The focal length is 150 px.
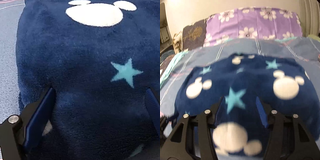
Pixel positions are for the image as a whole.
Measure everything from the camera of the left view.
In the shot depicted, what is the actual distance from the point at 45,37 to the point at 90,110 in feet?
0.248

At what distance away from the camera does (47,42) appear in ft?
0.409

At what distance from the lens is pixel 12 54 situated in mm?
176

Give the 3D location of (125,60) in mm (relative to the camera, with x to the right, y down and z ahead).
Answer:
(38, -16, 120)

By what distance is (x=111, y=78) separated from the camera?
11.1 cm

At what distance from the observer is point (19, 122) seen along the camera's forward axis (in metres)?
0.078

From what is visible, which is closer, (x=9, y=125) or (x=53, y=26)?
(x=9, y=125)

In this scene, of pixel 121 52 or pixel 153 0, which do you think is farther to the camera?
pixel 153 0

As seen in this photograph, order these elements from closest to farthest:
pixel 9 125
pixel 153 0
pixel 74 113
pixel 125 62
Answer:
pixel 9 125
pixel 74 113
pixel 125 62
pixel 153 0

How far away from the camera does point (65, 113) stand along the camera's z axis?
3.89 inches

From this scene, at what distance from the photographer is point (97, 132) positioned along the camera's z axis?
0.303ft

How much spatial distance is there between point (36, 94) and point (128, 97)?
0.221 ft

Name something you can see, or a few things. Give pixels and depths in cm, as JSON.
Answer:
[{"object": "folded navy fleece garment", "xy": [103, 44], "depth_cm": 12.7}]

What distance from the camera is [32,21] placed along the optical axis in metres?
0.144

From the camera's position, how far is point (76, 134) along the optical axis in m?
0.092

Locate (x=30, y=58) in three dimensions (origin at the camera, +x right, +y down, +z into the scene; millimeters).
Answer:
(-42, -17, 118)

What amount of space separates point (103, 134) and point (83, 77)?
0.044m

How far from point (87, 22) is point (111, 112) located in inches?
3.65
